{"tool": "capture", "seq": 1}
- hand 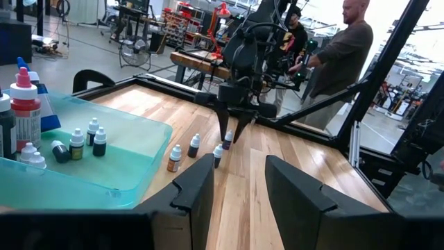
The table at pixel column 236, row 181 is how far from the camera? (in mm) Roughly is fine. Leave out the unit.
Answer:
415
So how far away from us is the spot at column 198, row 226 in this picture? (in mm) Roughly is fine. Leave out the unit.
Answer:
68
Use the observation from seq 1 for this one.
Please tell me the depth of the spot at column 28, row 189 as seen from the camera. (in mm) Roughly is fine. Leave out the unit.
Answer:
226
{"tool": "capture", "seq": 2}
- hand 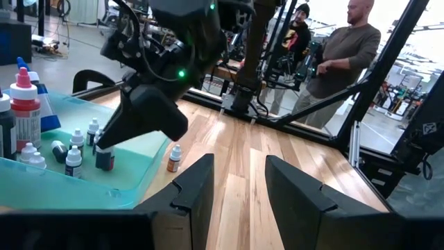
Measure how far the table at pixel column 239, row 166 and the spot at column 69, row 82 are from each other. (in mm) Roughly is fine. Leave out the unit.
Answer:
3029
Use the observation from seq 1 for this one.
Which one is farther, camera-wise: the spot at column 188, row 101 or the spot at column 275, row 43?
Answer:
spot at column 188, row 101
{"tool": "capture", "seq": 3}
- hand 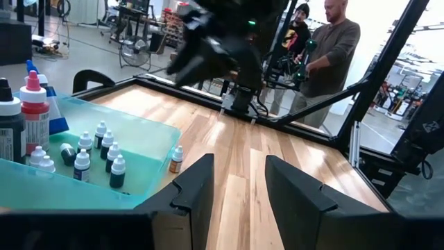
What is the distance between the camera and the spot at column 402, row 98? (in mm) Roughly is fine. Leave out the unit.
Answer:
3473
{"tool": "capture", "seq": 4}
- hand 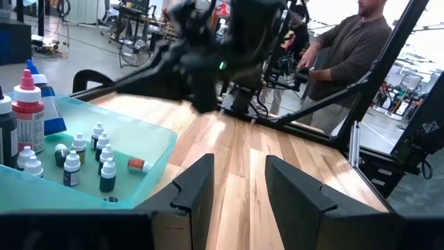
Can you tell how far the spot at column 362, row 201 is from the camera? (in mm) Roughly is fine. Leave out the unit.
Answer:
487
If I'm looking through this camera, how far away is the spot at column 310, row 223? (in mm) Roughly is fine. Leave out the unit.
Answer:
65
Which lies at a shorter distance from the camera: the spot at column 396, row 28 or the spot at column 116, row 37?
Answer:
spot at column 396, row 28
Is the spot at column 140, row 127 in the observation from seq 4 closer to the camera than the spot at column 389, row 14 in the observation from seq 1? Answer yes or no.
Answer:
yes
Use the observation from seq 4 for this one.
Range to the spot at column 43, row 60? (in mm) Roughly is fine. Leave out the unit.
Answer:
3133
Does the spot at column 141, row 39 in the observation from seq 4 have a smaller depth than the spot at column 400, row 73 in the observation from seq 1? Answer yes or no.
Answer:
no
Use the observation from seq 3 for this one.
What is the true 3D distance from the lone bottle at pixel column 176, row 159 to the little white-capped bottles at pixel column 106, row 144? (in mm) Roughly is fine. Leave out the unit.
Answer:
113
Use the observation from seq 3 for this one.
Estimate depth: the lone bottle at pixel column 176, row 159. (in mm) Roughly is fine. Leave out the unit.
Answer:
375
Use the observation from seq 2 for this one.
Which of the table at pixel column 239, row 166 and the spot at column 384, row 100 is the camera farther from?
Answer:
spot at column 384, row 100
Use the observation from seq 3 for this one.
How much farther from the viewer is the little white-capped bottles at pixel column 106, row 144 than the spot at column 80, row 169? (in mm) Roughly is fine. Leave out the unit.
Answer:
58
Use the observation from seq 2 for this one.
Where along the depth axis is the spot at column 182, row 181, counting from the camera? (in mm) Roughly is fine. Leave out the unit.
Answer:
76
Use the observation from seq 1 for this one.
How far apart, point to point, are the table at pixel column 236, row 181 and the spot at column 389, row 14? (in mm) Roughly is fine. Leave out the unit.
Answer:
3850
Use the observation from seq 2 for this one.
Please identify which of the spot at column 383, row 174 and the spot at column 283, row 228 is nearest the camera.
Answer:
spot at column 283, row 228
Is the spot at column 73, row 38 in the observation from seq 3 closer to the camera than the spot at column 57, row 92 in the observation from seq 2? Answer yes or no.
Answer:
no
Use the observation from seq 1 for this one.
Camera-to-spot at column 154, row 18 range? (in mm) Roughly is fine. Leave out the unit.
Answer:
3947
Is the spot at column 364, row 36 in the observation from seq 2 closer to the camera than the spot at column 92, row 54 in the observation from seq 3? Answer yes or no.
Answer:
yes
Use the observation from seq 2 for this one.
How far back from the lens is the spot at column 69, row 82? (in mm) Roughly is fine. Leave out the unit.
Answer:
2724
